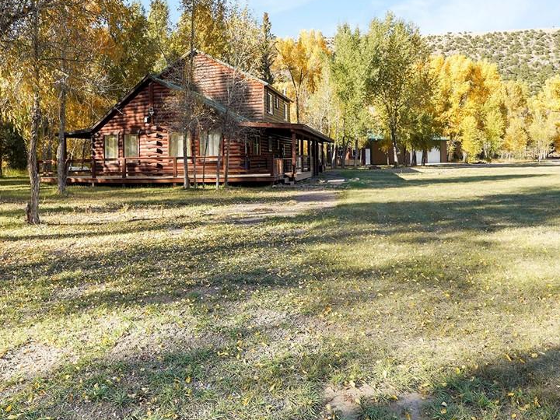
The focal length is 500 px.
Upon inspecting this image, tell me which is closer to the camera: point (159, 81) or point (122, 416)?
point (122, 416)

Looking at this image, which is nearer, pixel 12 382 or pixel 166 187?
pixel 12 382

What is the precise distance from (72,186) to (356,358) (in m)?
25.7

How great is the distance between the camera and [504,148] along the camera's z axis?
224 ft

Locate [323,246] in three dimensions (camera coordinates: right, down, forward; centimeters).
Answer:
(80, 68, 1047)

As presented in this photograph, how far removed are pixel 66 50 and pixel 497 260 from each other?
35.8ft

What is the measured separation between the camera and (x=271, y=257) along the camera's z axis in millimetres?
9437

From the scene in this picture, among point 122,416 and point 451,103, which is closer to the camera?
point 122,416

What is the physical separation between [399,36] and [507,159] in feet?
140

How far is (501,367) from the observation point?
5.05 metres

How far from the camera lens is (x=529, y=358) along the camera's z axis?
5.29 m

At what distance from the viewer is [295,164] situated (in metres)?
35.3

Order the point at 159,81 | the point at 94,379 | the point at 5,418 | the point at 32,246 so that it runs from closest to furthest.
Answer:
the point at 5,418 < the point at 94,379 < the point at 32,246 < the point at 159,81

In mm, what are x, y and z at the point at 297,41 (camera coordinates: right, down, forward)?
(1687, -19731, 56529)

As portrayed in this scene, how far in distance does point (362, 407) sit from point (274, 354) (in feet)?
3.81

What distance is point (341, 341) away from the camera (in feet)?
18.1

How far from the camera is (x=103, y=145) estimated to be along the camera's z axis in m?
28.4

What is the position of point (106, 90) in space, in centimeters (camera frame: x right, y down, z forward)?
(-790, -545, 2110)

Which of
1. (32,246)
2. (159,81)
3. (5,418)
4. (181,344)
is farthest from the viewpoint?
(159,81)

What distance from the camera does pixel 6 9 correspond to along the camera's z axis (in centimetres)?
963

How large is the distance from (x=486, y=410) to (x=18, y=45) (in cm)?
1097

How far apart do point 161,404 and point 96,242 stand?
23.6ft

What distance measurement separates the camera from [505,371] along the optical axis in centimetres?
499
